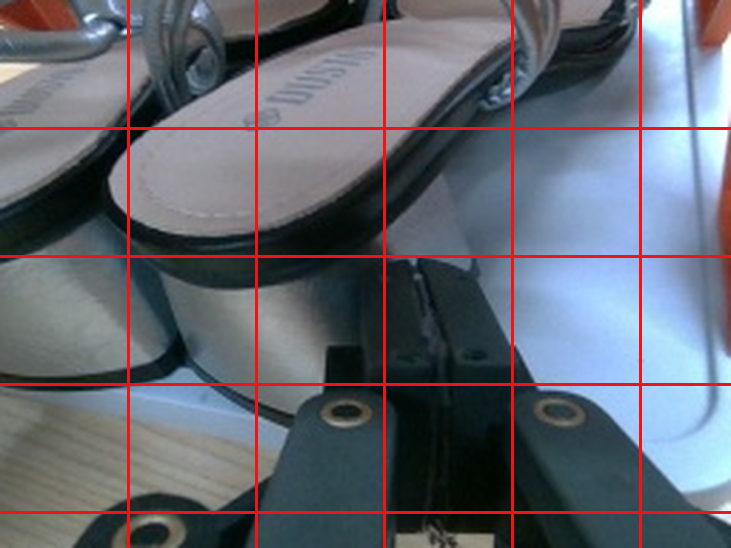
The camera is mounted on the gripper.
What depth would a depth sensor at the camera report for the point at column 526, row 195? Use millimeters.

160

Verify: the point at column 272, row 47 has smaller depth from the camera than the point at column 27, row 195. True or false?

False.

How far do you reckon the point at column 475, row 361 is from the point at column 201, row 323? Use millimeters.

57

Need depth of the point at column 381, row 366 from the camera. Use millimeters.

72

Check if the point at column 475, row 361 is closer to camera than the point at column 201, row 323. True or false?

True.

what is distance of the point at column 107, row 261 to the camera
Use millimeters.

121

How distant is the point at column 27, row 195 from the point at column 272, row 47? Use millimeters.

122

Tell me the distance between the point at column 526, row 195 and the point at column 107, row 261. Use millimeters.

101

